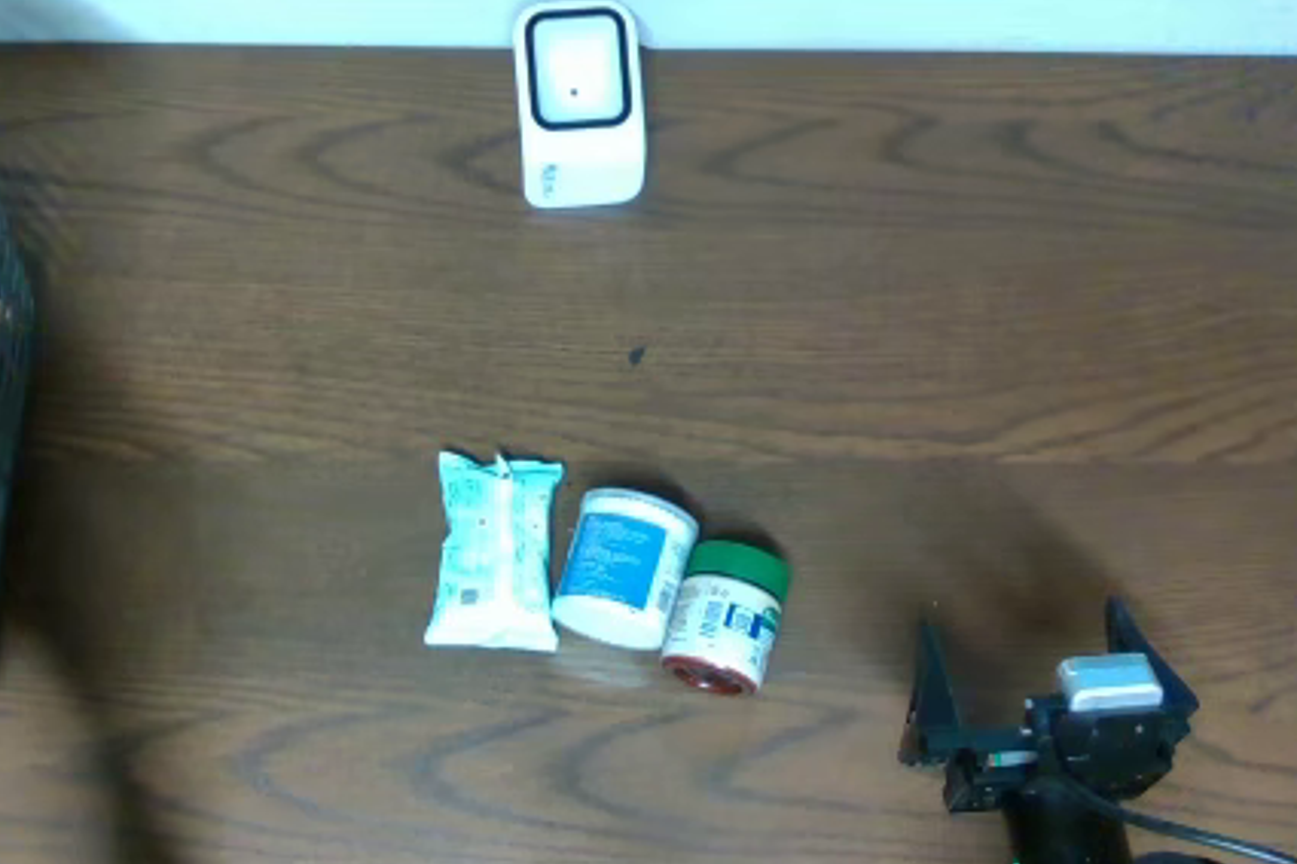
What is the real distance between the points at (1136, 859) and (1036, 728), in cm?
10.5
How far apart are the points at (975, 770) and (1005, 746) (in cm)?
2.0
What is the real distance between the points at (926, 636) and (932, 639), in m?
0.004
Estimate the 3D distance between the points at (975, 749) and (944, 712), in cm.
2.4
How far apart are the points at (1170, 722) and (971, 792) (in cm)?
10.9
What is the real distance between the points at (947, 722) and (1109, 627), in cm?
12.3
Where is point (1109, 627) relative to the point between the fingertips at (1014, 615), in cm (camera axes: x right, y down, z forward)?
4.9, 0.6, -0.7
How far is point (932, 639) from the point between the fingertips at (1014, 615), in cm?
5.4
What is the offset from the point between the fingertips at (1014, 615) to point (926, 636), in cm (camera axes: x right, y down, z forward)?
-5.2, 1.1, -1.2
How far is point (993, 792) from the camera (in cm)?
71.8
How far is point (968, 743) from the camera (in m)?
0.701
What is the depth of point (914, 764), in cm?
73.7
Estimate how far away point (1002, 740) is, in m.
0.700
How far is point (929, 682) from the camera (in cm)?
72.7
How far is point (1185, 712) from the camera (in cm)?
70.7
